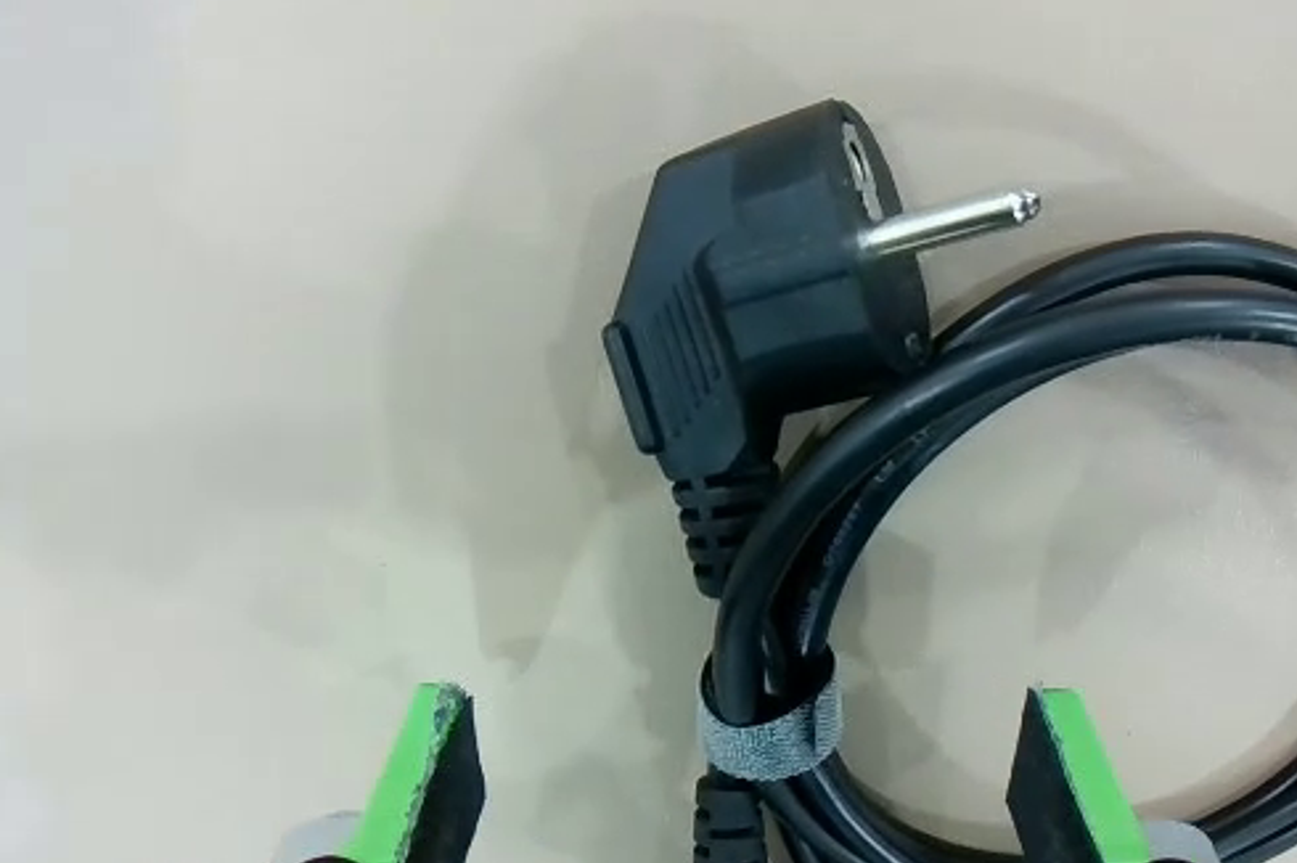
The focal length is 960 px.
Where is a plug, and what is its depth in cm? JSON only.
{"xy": [771, 300], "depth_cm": 10.9}
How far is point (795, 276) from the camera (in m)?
0.106
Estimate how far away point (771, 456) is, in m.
0.127
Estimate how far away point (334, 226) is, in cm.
12.6
